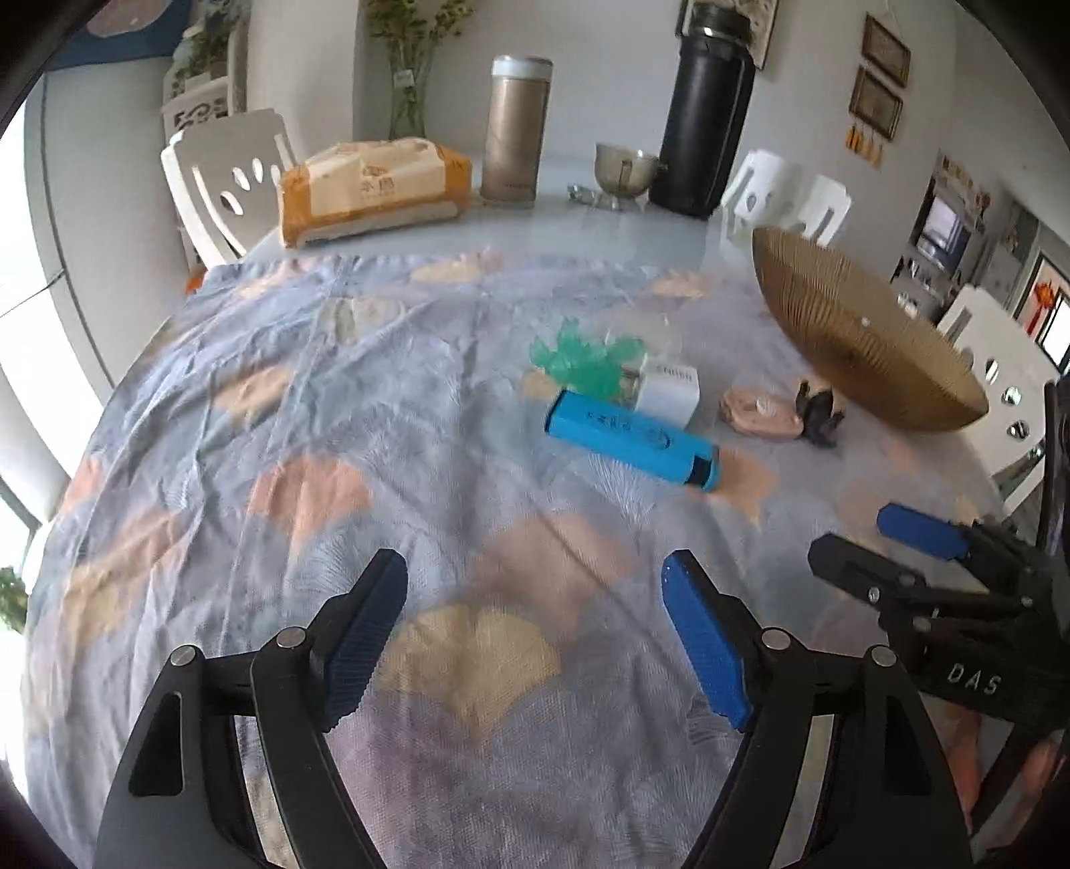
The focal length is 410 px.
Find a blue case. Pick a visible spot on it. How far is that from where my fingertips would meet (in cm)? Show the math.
Where the fingertips would meet: at (529, 553), depth ~ 13.1 cm
Blue case: at (648, 444), depth ~ 17.4 cm
Ahead = object depth - fingertip depth = 17.4 - 13.1 = 4.3 cm
Right of the fingertips ~ 5.2 cm
Down from the fingertips ~ -3.6 cm
Straight-line distance = sqrt(ahead**2 + right**2 + down**2) = sqrt(4.3**2 + 5.2**2 + (-3.6)**2) = 7.6 cm
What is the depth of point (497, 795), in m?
0.087
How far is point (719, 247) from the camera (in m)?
0.453
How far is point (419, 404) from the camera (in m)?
0.188
